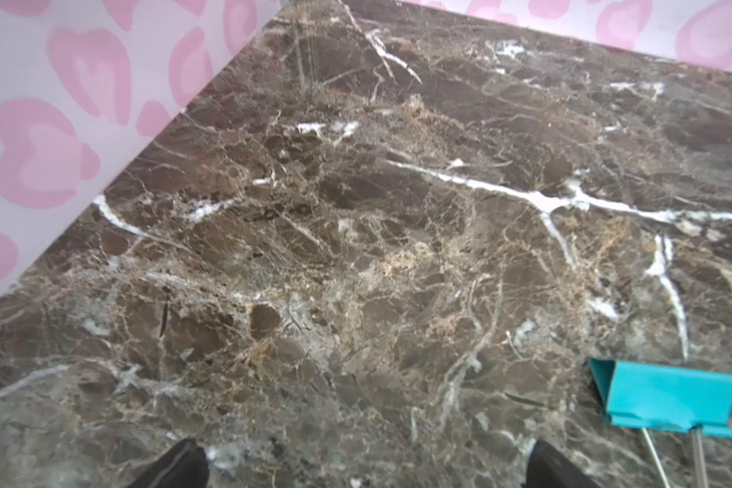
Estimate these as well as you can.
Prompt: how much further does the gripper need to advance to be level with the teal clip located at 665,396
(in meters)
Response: 0.039 meters forward.

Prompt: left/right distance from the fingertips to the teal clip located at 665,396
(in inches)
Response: 5.0 inches right, approximately.

